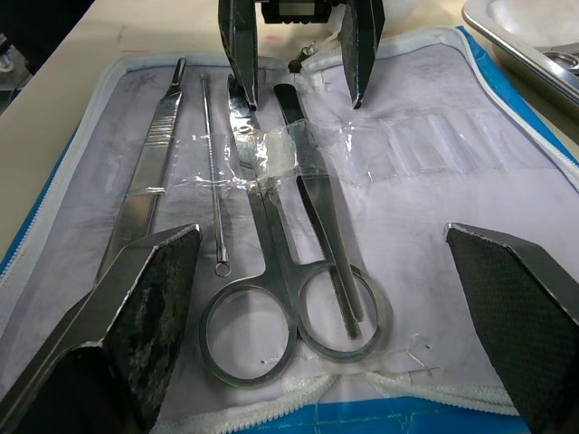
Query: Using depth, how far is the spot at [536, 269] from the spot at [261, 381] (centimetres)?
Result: About 6.1 cm
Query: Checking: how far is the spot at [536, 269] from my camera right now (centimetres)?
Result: About 6.5 cm
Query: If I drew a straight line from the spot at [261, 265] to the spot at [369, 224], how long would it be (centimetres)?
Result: About 3.4 cm
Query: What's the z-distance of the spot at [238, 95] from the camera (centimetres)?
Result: About 14.6 cm
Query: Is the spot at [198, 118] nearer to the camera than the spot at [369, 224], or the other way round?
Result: The spot at [369, 224]
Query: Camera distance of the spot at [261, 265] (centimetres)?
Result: About 10.1 cm
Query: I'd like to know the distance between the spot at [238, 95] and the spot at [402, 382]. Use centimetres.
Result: About 11.8 cm
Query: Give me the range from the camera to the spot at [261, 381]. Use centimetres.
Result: About 8.0 cm
